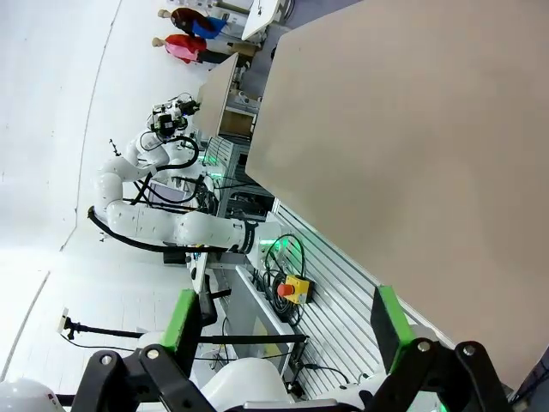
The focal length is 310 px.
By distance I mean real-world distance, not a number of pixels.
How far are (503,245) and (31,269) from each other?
14.710 ft

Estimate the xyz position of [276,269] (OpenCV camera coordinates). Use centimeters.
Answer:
(0.3, 21.4, 114.0)

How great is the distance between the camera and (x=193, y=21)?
3.937 m

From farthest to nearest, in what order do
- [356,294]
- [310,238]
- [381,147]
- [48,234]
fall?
[48,234] → [310,238] → [356,294] → [381,147]

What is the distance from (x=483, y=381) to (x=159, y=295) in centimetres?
403.1

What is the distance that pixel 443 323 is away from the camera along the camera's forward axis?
0.384 metres

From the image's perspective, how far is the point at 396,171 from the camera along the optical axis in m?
0.518

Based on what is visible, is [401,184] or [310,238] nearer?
[401,184]

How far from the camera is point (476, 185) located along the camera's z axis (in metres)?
0.369

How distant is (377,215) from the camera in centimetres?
54.9

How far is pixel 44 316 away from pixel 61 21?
4.414 m

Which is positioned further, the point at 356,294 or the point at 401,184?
the point at 356,294

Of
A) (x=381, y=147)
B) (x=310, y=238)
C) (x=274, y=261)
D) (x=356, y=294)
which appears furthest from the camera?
(x=274, y=261)

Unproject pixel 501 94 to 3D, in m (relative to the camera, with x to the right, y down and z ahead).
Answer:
(0.314, -0.162, 0.333)

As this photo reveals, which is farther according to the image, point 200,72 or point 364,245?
point 200,72

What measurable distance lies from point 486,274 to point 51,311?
3.675 meters

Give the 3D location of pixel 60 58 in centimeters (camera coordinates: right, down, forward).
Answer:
(-343.3, -242.4, 370.9)

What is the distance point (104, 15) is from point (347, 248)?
5.457m

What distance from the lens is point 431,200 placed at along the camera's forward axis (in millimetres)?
442

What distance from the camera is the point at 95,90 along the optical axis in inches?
163.83

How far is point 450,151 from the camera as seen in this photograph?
16.34 inches

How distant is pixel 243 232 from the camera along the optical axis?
3.703 feet

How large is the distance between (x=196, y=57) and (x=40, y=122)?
2791 millimetres
